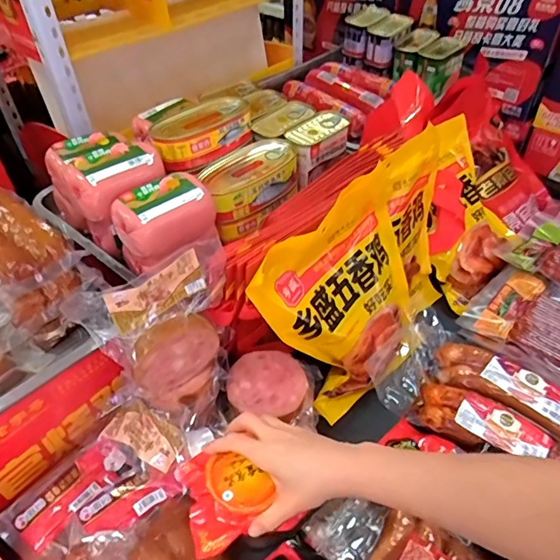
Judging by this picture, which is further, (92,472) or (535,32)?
(535,32)

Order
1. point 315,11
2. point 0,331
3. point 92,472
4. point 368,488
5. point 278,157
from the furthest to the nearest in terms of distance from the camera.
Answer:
point 315,11, point 278,157, point 92,472, point 0,331, point 368,488

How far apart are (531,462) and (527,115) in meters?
0.774

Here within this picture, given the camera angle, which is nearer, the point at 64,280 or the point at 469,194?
the point at 64,280

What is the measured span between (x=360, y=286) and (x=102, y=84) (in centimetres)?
58.8

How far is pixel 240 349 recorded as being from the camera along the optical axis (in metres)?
0.642

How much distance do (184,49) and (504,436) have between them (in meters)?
0.817

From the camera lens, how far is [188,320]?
49.4 centimetres

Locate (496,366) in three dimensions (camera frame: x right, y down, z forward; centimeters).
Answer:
(29.8, 11.9, 66.6)

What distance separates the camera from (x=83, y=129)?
70.5 centimetres

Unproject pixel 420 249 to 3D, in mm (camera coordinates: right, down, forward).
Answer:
(218, -47, 751)

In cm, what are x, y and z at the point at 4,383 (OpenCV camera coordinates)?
(-26.3, 9.9, 46.1)

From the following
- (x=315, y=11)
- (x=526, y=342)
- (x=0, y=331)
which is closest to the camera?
(x=0, y=331)

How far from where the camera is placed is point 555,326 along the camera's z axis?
69.0cm

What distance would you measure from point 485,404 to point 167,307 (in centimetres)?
42.7

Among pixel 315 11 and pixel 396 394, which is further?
pixel 315 11

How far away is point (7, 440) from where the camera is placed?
0.492 meters

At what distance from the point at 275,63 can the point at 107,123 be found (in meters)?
0.356

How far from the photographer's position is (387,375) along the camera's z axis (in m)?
0.646

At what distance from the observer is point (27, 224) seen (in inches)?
19.06

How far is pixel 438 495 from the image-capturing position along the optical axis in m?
0.361

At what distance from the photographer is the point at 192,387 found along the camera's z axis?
54.4cm

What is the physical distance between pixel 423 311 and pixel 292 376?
0.795 ft
